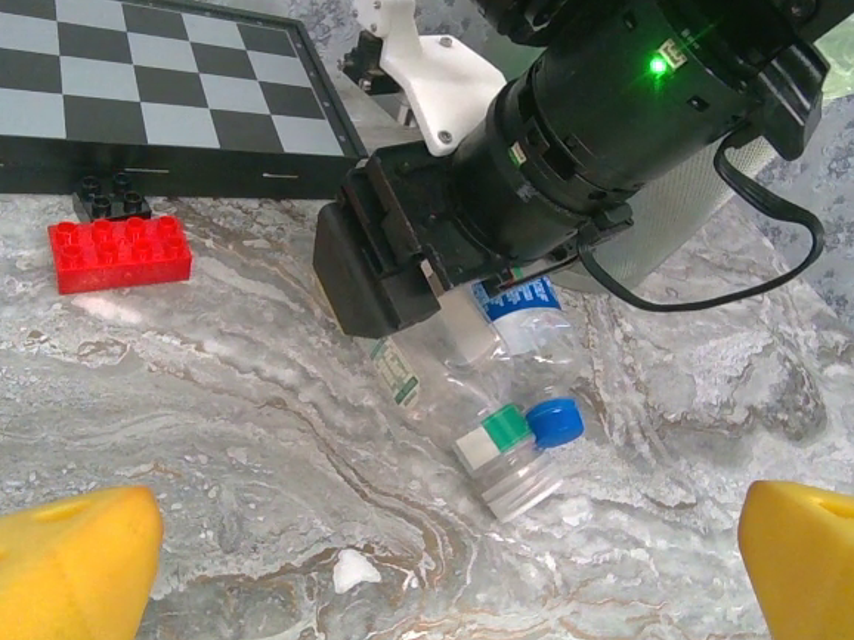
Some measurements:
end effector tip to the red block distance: 27 cm
